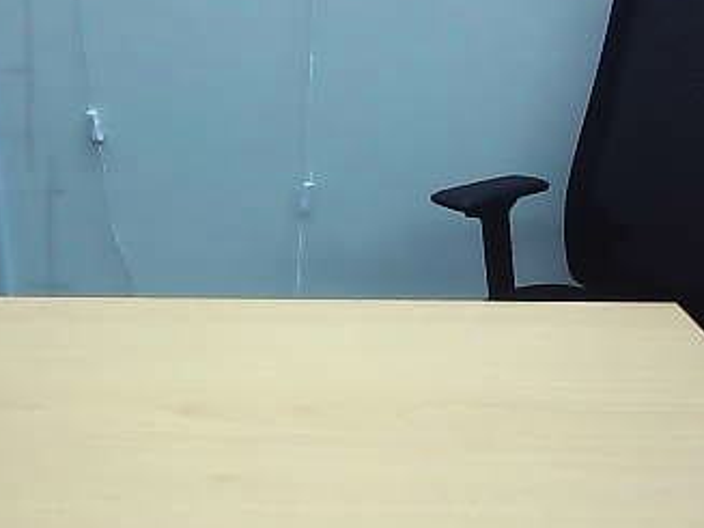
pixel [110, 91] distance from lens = 184 cm
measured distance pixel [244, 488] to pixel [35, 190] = 155 cm
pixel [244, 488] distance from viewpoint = 48 cm
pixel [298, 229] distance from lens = 193 cm
